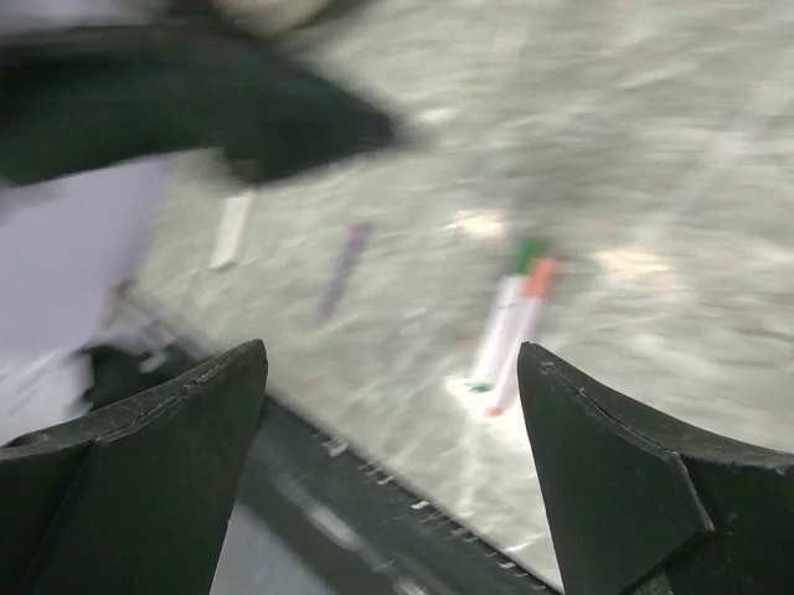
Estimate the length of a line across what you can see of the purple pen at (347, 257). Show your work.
Actual span ≈ 10.5 cm
Endpoints: (319, 320), (364, 223)
Span in pixels = √((364 - 319)² + (320 - 223)²) = 107 px
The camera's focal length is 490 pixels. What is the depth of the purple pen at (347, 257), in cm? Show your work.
Distance from the camera = focal length × actual span / span in pixels = 490 × 10.5 / 107 = 48.1 cm
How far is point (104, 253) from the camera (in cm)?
71.3
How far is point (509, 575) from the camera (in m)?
0.339
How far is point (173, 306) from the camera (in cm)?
64.7
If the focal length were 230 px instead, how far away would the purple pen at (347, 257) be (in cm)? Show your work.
Distance from the camera = focal length × actual span / span in pixels = 230 × 10.5 / 107 = 22.6 cm
